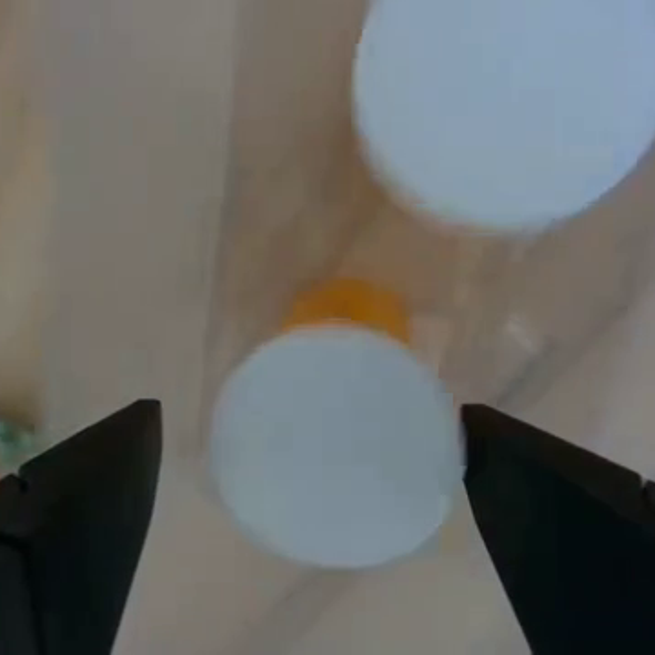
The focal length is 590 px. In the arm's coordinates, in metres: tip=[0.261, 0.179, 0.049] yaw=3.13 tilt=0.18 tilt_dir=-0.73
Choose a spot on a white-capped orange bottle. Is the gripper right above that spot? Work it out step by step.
White-capped orange bottle: at (333, 443)
Where the gripper would land: (322, 435)
Gap right in the image ≈ 0.003 m
Gap up in the image ≈ 0.015 m
Image right, in the arm's axes = (cos(yaw), sin(yaw)) = (cos(3.13), sin(3.13)) = (-1.000, 0.012)
Image up, in the arm's axes = (-sin(yaw), cos(yaw)) = (-0.012, -1.000)
Move = gap right × image right + gap up × image up = 0.003 × (-1.000, 0.012) + 0.015 × (-0.012, -1.000) = (-0.003, -0.015) m
Target = tip + move = (0.261, 0.179) + (-0.003, -0.015) = (0.258, 0.164) m
Distance to move = √((-0.003)² + (-0.015)²) = 0.015 m
Lined up (within 0.02 m)? 0.015 < 0.02, so yes
